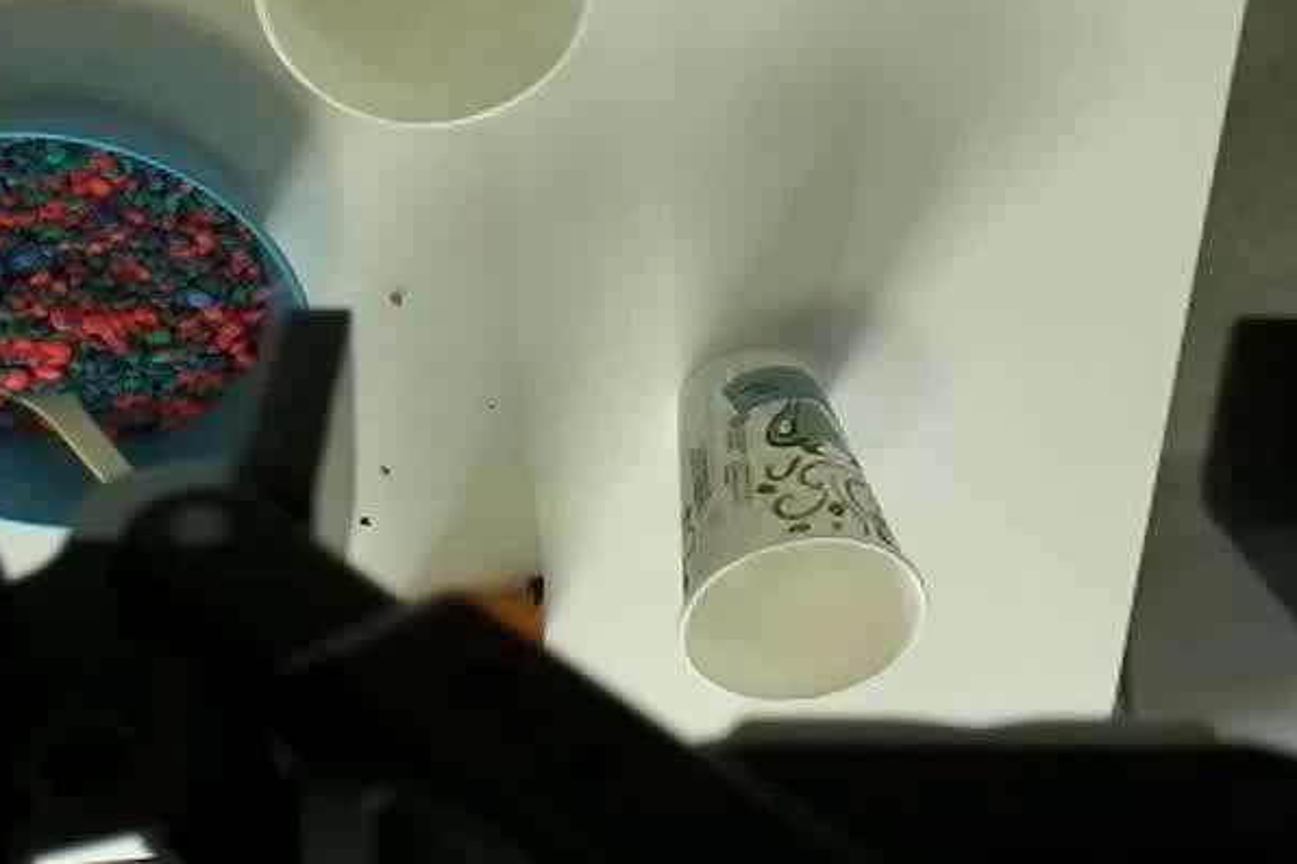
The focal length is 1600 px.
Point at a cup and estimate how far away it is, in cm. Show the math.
Location: (799, 582)
Opposite edges: (803, 364), (803, 697)
Size in pixels = 697 - 364 = 333 px
Actual size ≈ 12.4 cm
Depth = focal length * actual size / size in pixels = 1600 * 12.4 / 333 = 59.6 cm
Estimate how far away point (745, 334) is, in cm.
62.3
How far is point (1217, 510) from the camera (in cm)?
16.0
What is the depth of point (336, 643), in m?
0.096
